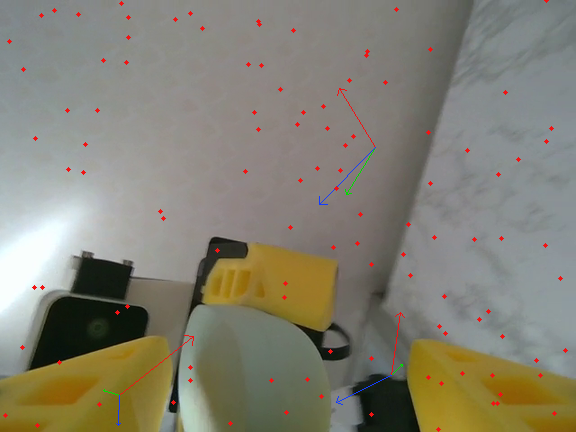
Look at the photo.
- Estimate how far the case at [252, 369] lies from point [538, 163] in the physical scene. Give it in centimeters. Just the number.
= 49.2
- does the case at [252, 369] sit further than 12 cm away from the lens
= No
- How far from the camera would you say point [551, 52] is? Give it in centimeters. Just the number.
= 44.7
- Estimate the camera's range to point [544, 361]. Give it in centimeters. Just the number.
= 39.1
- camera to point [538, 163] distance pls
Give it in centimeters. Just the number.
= 43.8
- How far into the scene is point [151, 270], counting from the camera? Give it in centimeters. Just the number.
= 68.7
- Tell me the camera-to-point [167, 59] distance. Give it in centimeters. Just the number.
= 59.8
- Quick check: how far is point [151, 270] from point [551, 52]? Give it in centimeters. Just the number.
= 71.6
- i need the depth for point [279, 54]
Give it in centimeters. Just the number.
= 63.3
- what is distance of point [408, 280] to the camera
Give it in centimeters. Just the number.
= 67.5
